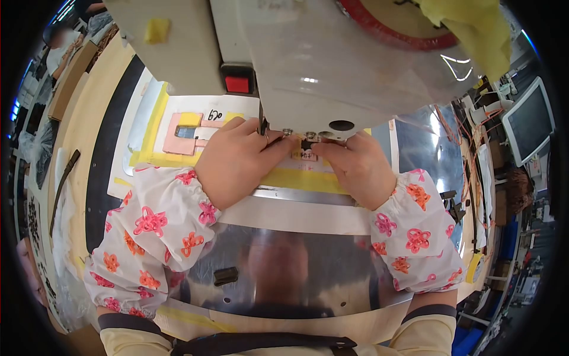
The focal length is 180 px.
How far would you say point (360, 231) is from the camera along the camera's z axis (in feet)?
0.711

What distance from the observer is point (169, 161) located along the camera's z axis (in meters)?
0.206

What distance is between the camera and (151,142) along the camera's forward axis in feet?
0.683

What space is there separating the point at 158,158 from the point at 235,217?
13.6cm

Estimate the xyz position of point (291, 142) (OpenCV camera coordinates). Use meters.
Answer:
(0.007, -0.037, 0.207)

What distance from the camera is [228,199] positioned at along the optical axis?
6.55 inches

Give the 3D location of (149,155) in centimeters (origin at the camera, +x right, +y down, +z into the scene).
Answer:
(-19.3, -2.8, 20.6)

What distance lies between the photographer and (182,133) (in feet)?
0.704

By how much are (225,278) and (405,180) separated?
0.239m

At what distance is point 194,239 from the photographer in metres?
0.154

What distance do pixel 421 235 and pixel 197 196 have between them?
0.238 meters

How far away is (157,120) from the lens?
0.697 feet

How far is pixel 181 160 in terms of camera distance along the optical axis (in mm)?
208

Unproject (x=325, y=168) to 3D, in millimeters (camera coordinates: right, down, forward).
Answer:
(51, -8, 227)

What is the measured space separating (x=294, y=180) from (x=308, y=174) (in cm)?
1.9

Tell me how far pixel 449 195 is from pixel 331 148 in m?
0.286

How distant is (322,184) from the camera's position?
220 millimetres

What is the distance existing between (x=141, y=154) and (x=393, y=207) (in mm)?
330
